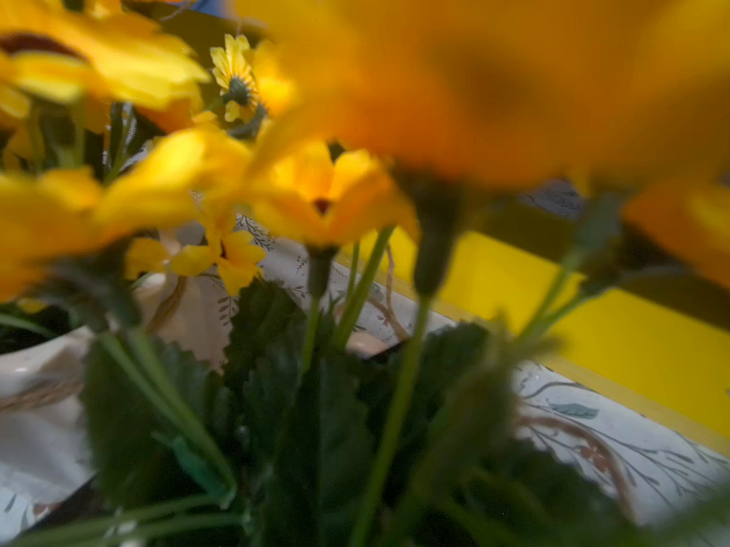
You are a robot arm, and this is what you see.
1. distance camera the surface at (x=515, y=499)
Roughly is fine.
7 cm.
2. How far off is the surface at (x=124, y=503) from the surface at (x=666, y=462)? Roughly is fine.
26 cm.
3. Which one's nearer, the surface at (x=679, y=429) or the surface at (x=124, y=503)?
The surface at (x=124, y=503).
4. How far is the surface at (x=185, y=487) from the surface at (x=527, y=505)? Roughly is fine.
8 cm.
